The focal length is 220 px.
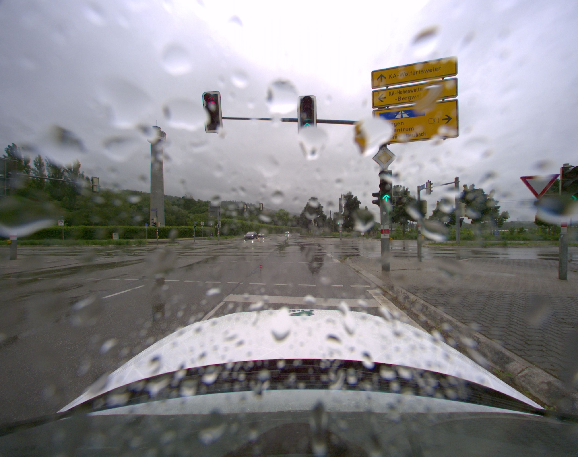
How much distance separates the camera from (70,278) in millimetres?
7357

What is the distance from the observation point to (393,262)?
30.4 ft

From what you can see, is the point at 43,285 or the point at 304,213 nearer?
the point at 43,285

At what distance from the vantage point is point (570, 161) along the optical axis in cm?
616

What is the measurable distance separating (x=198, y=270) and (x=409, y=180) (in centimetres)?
830

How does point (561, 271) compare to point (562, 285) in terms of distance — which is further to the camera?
point (561, 271)

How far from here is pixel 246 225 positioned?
5648 centimetres

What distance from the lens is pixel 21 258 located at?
533 inches

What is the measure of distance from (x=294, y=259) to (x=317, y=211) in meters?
42.0

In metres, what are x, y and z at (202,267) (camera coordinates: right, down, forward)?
(-3.70, 1.64, 8.87)

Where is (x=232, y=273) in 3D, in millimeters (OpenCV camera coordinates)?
(-2105, 1593, 7577)

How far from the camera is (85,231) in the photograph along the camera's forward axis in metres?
40.1

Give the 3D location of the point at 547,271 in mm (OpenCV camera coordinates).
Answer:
(8449, 1447, 7180)

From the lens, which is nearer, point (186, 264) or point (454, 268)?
point (454, 268)

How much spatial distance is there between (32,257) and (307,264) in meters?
18.9

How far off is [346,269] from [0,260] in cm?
2005

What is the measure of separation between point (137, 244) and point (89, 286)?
77.5 ft

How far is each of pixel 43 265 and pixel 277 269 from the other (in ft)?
39.1

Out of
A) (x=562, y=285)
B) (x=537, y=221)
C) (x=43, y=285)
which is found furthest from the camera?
(x=537, y=221)

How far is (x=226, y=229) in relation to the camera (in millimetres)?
48969

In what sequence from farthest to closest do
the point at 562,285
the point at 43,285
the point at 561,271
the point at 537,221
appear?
the point at 537,221
the point at 561,271
the point at 43,285
the point at 562,285

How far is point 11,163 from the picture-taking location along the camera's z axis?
13186mm

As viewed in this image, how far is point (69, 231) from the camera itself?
3961 centimetres
